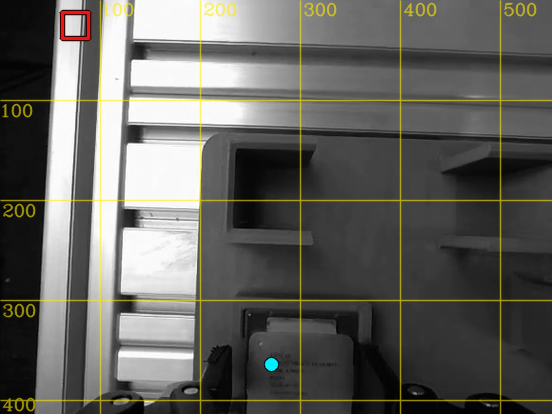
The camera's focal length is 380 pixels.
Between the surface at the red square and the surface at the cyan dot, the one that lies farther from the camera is the surface at the red square.
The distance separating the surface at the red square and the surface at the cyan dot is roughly 180 mm.
